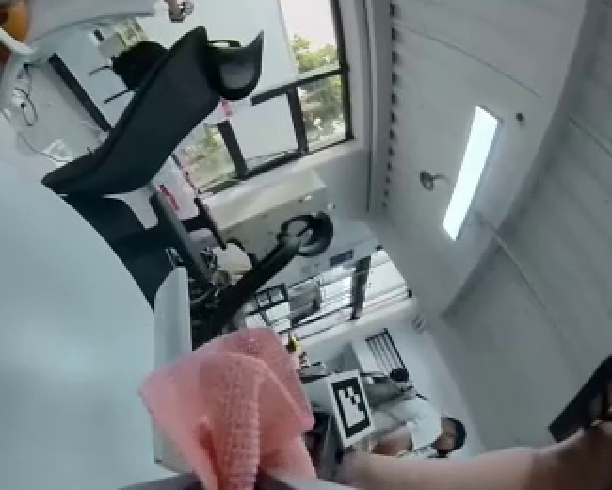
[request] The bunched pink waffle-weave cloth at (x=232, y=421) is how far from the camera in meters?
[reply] 0.08 m
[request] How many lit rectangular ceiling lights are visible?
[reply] One light
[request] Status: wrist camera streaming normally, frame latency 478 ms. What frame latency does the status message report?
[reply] 478 ms
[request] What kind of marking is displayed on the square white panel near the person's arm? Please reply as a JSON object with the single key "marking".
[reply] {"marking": "black and white fiducial marker"}
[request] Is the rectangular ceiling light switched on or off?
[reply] Switched on
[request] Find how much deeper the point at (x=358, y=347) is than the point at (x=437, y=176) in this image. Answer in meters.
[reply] 1.91 m
